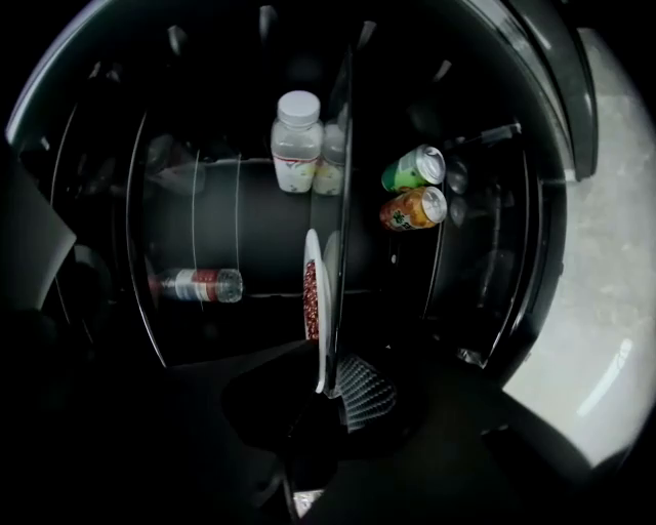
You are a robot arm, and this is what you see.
farther from viewpoint the capped jar at (x=294, y=143) vs the point at (x=208, y=231): The point at (x=208, y=231)
the point at (x=229, y=249) depth value: 0.270 m
the bottle at (x=189, y=284) camera distance: 0.221 m
